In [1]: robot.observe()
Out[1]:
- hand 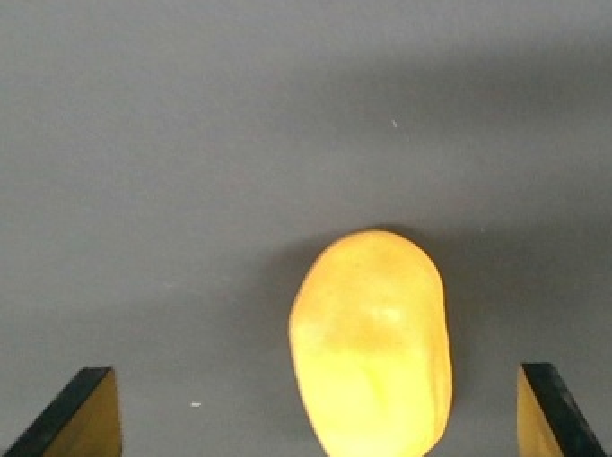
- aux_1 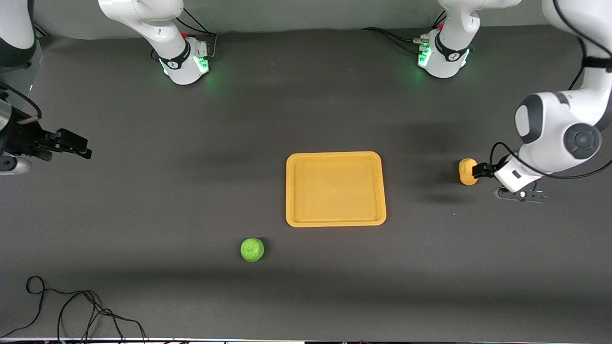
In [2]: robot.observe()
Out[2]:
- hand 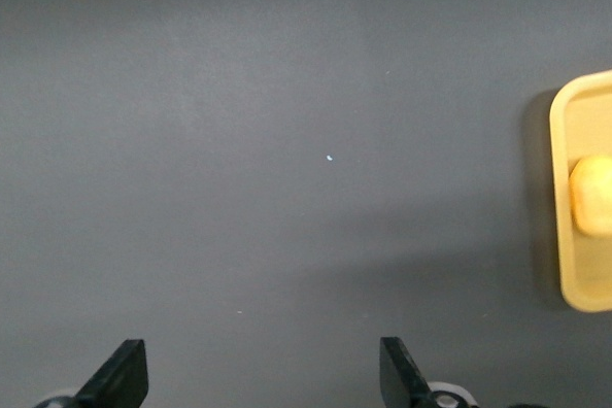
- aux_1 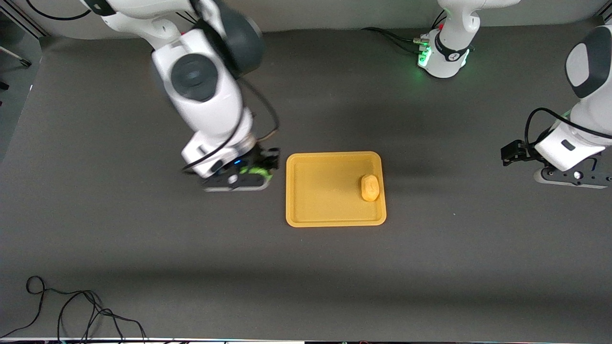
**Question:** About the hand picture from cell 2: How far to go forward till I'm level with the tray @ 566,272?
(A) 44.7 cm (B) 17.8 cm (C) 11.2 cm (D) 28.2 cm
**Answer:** (D)

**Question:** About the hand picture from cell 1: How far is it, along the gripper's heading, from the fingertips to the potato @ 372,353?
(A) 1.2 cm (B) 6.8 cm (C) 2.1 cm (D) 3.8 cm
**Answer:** (B)

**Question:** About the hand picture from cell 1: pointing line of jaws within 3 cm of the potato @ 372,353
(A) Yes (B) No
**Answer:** (A)

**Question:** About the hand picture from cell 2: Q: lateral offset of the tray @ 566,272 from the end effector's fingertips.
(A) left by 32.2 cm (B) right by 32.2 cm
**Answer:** (B)

